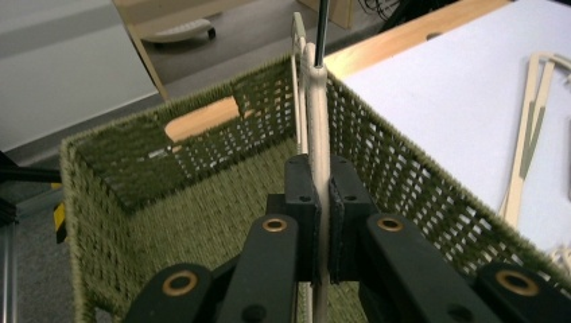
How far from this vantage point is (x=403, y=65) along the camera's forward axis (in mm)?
490

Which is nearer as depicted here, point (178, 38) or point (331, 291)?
point (331, 291)

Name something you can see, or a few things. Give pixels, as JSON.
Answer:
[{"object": "smooth cream hanger", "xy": [317, 121]}]

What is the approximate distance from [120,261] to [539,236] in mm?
403

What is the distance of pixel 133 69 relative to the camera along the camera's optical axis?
1.248 m

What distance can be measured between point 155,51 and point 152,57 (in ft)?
0.181

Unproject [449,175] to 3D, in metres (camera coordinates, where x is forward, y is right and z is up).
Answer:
(0.211, 0.120, -0.011)

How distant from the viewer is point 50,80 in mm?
1106

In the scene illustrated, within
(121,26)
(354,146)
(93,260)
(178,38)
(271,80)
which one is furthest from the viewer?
(178,38)

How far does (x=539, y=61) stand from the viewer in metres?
0.469

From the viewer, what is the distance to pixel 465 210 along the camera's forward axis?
20.6 cm

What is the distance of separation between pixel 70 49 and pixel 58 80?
136 millimetres

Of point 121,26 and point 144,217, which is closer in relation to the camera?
point 144,217

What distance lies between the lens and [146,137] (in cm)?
29.1

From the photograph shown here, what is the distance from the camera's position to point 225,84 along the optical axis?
0.987 feet

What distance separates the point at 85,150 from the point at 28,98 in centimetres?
118.0

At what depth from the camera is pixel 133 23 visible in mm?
1180

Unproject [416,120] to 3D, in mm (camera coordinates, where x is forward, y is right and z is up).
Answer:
(407, 185, 56)
